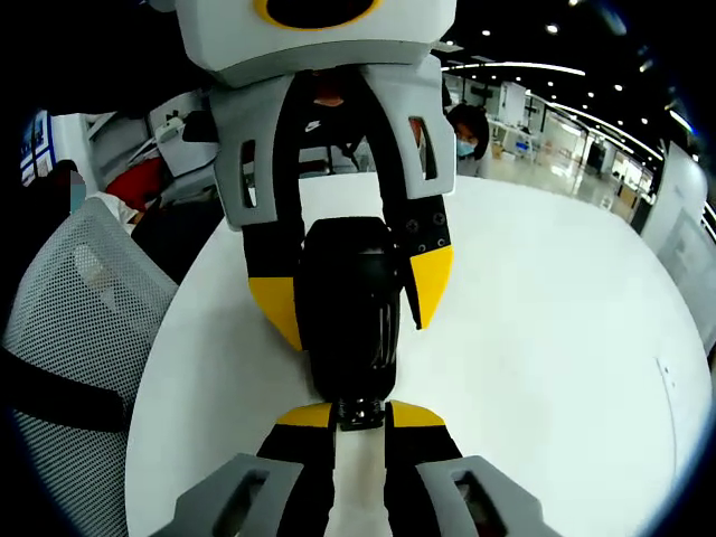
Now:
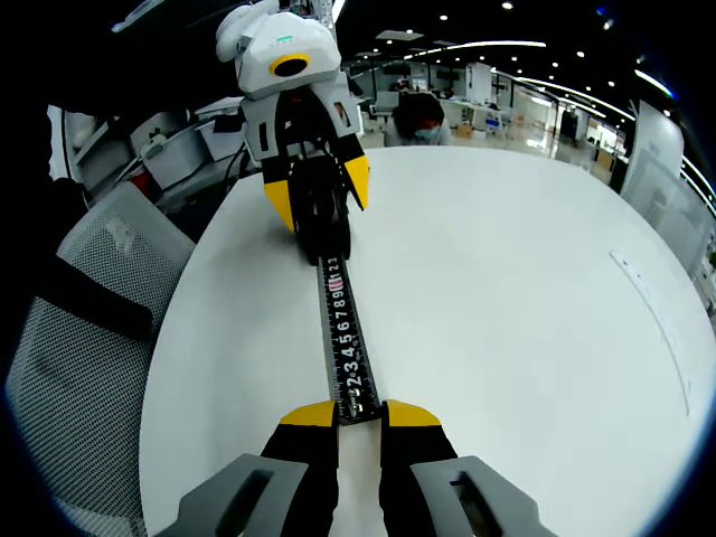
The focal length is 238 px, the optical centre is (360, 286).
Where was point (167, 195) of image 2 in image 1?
[178, 183]
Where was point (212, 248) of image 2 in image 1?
[195, 299]
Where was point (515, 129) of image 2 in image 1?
[542, 154]
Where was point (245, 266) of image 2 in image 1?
[232, 357]
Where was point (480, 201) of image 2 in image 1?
[547, 288]
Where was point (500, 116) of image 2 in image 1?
[531, 141]
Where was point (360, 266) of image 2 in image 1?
hidden
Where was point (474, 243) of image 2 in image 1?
[541, 368]
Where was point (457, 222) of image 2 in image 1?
[523, 327]
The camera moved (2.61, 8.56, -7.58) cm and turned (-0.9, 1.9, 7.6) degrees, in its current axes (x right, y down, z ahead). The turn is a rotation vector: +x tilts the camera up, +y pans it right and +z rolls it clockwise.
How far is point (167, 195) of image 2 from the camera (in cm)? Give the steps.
Match in image 1: (178, 183)
Lens distortion: too large to triangulate
Depth ≈ 90.0 cm
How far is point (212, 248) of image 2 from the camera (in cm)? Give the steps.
Match in image 1: (195, 299)
Lens distortion: too large to triangulate
Depth ≈ 27.0 cm
